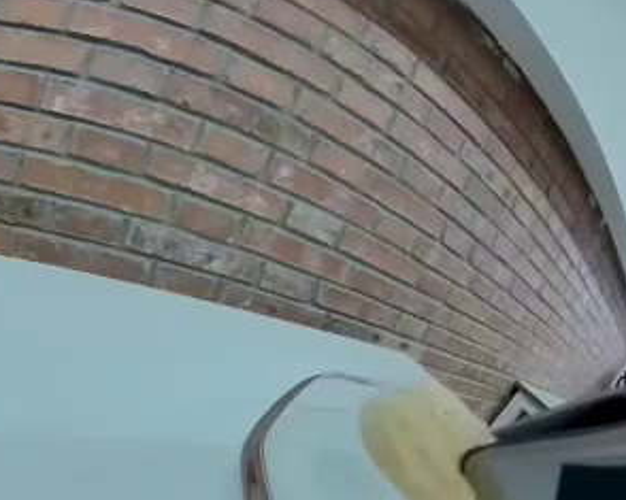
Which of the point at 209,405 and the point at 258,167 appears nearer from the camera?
the point at 209,405

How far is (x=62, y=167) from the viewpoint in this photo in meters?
0.43

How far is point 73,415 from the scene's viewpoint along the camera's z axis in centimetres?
15.6

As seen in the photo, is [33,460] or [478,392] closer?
[33,460]

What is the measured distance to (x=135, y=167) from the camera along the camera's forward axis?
1.565ft

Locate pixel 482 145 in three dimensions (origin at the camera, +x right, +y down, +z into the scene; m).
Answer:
(0.382, -0.254, 0.742)

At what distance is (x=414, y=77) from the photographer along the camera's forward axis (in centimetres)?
63.1

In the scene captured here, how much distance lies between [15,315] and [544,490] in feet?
1.27

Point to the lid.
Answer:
[258,456]

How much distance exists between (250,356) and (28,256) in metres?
0.41

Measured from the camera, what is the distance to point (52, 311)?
0.26 metres

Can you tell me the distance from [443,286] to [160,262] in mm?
661

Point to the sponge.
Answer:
(416, 456)

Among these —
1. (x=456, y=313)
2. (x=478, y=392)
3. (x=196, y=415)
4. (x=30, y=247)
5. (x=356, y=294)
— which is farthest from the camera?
(x=478, y=392)

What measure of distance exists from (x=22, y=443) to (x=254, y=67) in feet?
1.86

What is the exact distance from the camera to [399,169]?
670 millimetres

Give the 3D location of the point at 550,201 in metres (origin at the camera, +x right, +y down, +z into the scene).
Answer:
(0.697, -0.186, 0.905)

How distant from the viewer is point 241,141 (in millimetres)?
537

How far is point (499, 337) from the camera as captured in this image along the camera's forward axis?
1.00m
